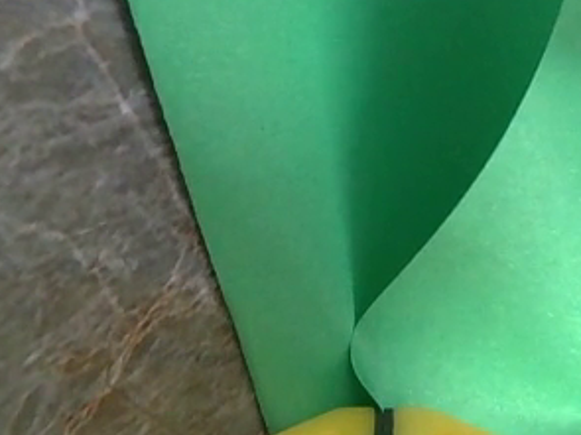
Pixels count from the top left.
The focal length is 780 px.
depth at pixel (x=258, y=65)	0.072 meters
lens-to-paper seen at (x=343, y=81) distance	0.077 meters
point-to-point distance the paper seen at (x=343, y=81)–pixel (x=371, y=99)	0.004 meters
pixel (x=85, y=392) distance from viewpoint	0.071 meters
pixel (x=528, y=107) depth estimate	0.084 meters
Euclidean distance pixel (x=258, y=65) to pixel (x=528, y=107)	0.032 meters
